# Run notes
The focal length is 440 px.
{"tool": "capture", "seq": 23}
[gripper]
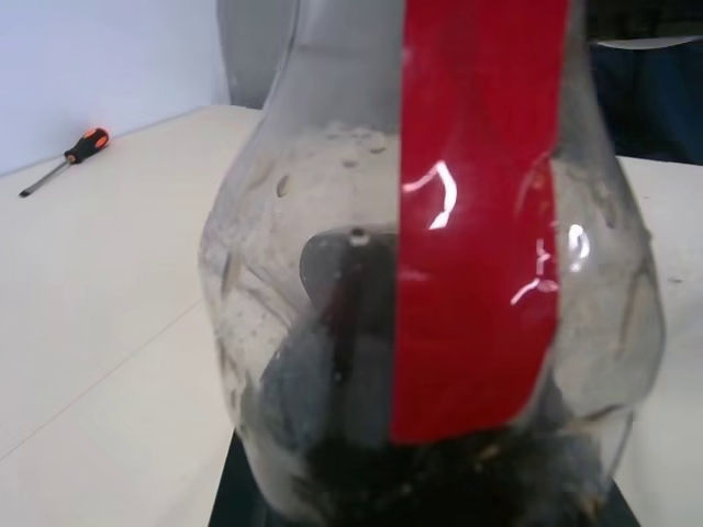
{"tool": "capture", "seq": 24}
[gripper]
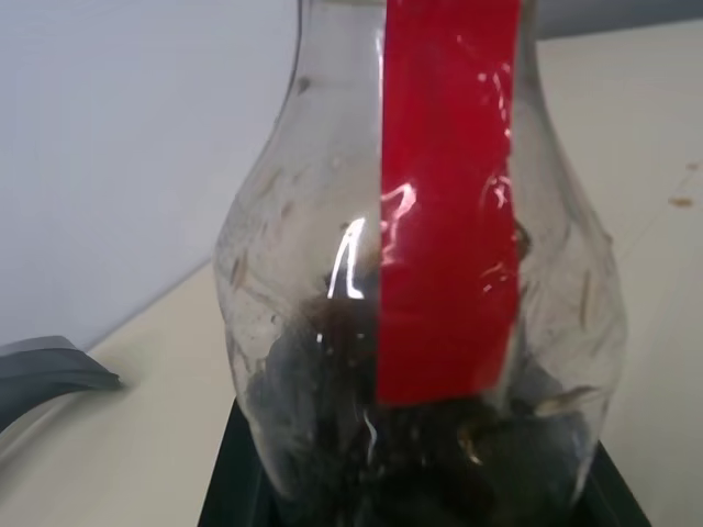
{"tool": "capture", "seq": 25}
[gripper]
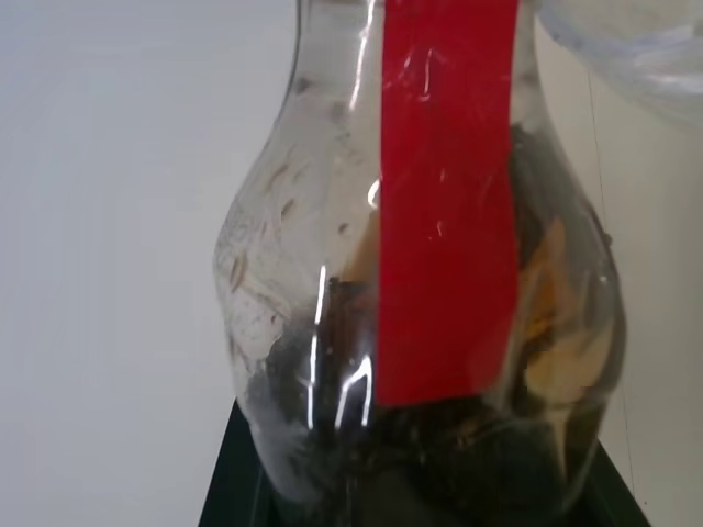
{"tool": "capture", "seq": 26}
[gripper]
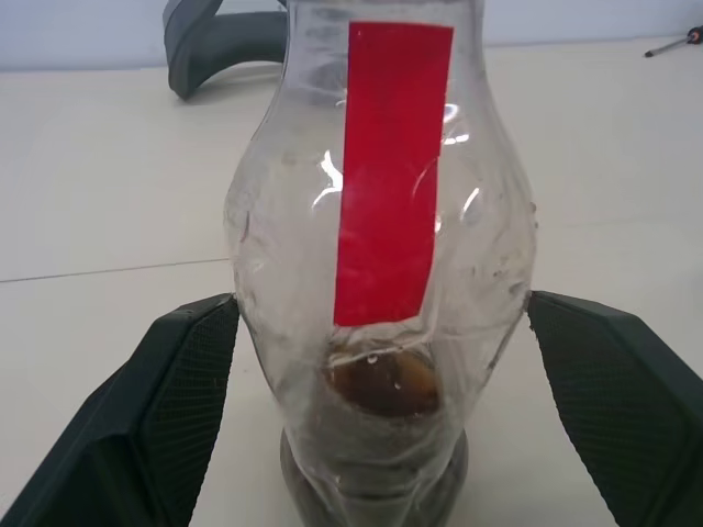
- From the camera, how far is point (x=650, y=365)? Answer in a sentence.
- In this image, the depth of point (x=650, y=365) is roughly 65 mm.
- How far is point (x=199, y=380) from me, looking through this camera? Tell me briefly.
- From the lens, point (x=199, y=380) is about 76 mm away.
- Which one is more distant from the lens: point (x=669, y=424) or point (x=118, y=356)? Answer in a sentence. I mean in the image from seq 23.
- Between point (x=669, y=424) and point (x=118, y=356), the more distant from the lens is point (x=118, y=356).
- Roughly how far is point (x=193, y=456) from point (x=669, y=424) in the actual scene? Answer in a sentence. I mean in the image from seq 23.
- A straight line from point (x=193, y=456) to point (x=669, y=424) would be 242 mm long.
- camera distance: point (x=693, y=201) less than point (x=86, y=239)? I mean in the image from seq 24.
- Yes.
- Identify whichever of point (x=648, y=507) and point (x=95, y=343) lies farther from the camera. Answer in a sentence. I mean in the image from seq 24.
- Seen from the camera, of point (x=648, y=507) and point (x=95, y=343) the further one is point (x=95, y=343).
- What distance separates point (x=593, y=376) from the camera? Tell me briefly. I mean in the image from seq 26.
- The camera's distance to point (x=593, y=376) comes out to 76 mm.
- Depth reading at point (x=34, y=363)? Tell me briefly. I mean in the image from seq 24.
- The camera depth at point (x=34, y=363) is 348 mm.
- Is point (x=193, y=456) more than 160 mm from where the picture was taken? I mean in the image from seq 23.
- Yes.
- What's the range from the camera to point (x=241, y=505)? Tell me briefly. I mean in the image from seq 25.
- From the lens, point (x=241, y=505) is about 62 mm away.
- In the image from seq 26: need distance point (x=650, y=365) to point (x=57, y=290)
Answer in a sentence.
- Taking depth into account, point (x=650, y=365) and point (x=57, y=290) are 225 mm apart.
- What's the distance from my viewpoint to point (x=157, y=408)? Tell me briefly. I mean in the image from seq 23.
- From the lens, point (x=157, y=408) is about 234 mm away.
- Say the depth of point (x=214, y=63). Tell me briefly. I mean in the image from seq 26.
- From the lens, point (x=214, y=63) is about 373 mm away.
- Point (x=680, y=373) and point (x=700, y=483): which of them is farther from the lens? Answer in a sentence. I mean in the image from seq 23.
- As for point (x=680, y=373) and point (x=700, y=483), the farther away is point (x=680, y=373).
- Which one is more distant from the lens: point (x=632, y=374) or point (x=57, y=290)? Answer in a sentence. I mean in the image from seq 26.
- Depth comparison of point (x=632, y=374) and point (x=57, y=290): the farther is point (x=57, y=290).
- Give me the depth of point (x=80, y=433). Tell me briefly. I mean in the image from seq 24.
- The camera is separated from point (x=80, y=433) by 360 mm.
